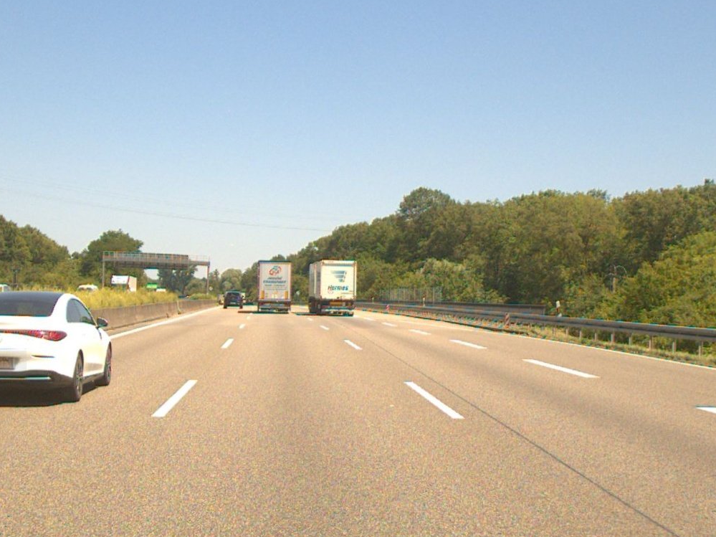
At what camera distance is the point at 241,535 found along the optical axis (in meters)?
7.28

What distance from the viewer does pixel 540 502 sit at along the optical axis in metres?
8.61

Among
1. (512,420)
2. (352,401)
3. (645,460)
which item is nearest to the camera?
(645,460)

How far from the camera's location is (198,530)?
745 centimetres

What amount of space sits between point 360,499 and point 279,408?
6.76 m

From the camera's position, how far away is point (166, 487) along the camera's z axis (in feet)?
29.9

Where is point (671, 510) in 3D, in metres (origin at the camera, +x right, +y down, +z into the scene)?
(2.27, 1.67, 8.44)

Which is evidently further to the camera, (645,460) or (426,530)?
(645,460)

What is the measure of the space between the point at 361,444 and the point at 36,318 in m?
4.58

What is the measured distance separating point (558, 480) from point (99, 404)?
7.88m

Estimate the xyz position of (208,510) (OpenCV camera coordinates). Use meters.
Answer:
(-1.05, 1.62, 8.05)

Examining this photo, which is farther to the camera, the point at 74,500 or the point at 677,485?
the point at 677,485

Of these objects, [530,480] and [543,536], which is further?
[530,480]

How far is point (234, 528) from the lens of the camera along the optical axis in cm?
754

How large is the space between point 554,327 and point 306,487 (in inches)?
1508

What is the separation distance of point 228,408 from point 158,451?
14.1 feet

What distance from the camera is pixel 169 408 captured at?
1523 centimetres

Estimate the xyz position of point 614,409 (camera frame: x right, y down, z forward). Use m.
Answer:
(3.52, 1.84, 16.04)

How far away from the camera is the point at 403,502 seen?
8573 mm

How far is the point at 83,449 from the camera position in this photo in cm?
1120

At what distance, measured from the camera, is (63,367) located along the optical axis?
576 inches

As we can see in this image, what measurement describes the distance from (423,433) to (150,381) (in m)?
8.16

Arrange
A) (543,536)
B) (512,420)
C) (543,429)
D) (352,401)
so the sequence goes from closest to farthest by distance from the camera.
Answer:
(543,536)
(543,429)
(512,420)
(352,401)
